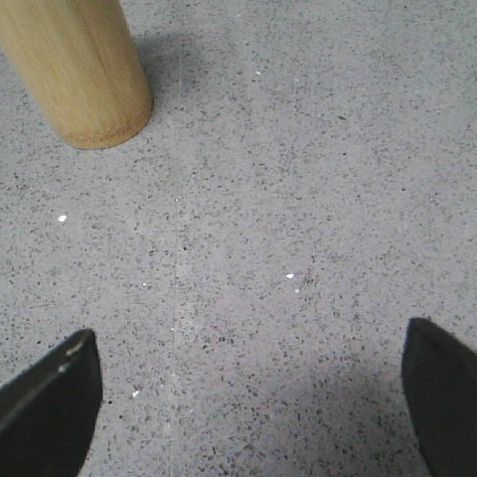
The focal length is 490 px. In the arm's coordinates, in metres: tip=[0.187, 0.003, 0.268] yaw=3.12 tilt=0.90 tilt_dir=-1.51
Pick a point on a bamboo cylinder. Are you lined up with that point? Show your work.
Bamboo cylinder: at (71, 50)
Going straight down, the gripper lands at: (296, 446)
Error right in the picture ≈ -0.111 m
Error up in the picture ≈ 0.203 m
Picture right, in the arm's axes = (cos(yaw), sin(yaw)) = (cos(3.12), sin(3.12)) = (-1.000, 0.022)
Picture up, in the arm's axes = (-sin(yaw), cos(yaw)) = (-0.022, -1.000)
Move = error right × picture right + error up × picture up = -0.111 × (-1.000, 0.022) + 0.203 × (-0.022, -1.000) = (0.107, -0.205) m
Goal = tip + move = (0.187, 0.003) + (0.107, -0.205) = (0.294, -0.202) m
Length of the move = √(0.107² + (-0.205)²) = 0.231 m
Lined up (within 0.02 m)? 0.231 ≥ 0.02, so no
